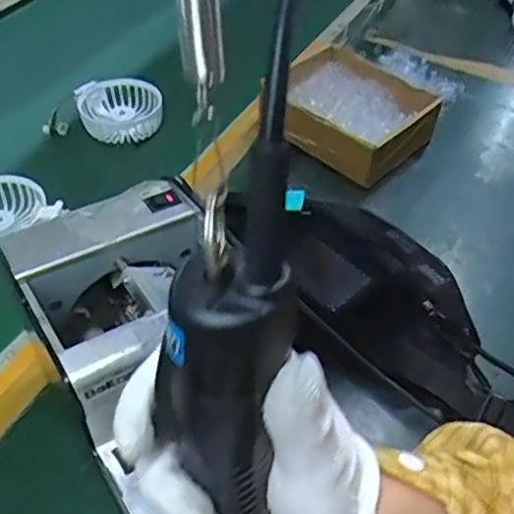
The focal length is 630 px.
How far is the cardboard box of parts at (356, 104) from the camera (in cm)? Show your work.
Edges: (292, 66), (429, 141)
True size ≈ 17.0 cm
Size in the image = sqrt((429 - 292)^2 + (141 - 66)^2) = 156 px
Depth = focal length * true size / size in the image = 630 * 17.0 / 156 = 68.7 cm
